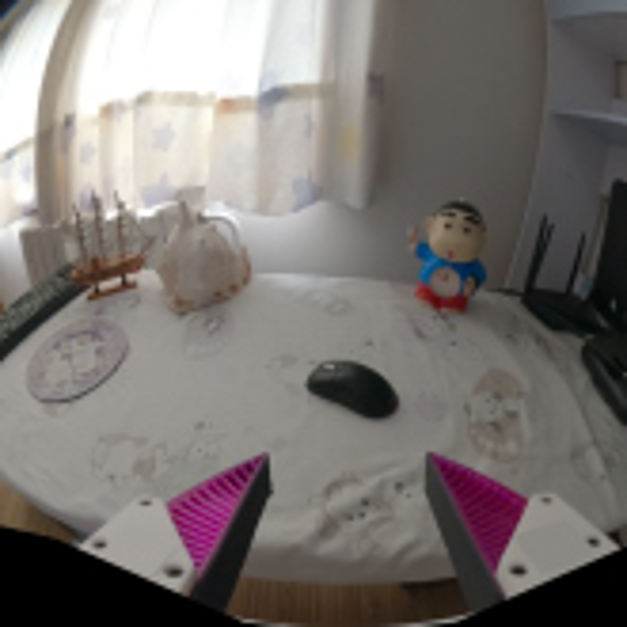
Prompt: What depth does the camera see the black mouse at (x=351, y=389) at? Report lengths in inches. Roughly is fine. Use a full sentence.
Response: In this image, the depth of the black mouse at (x=351, y=389) is roughly 16in.

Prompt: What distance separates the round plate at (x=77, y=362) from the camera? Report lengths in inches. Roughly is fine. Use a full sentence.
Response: The range from the camera to the round plate at (x=77, y=362) is 18in.

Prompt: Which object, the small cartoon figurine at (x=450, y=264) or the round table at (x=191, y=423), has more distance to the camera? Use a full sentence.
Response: As for the small cartoon figurine at (x=450, y=264) and the round table at (x=191, y=423), the farther away is the small cartoon figurine.

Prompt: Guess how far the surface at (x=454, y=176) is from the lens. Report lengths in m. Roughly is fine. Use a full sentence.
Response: The depth of the surface at (x=454, y=176) is 0.81m.

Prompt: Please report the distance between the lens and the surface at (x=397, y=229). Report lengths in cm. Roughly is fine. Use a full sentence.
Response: From where the picture was taken, the surface at (x=397, y=229) is about 92cm away.

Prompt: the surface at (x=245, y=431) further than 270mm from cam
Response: Yes

